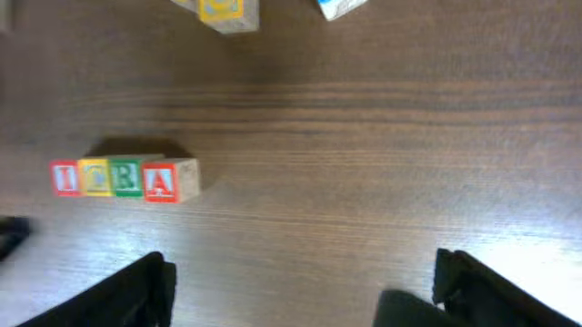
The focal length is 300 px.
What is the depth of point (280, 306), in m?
0.24
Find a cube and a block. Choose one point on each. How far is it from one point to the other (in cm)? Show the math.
Cube: at (229, 14), depth ≈ 18.8 cm
Block: at (170, 173), depth ≈ 21.5 cm
Difference across the image ≈ 11.4 cm
Depth difference = 21.5 - 18.8 = 2.7 cm
Total distance = √(difference across the image² + depth difference²) = √(11.4² + 2.7²) = 11.7 cm
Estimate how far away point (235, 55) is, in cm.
22.2
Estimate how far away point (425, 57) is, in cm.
19.1
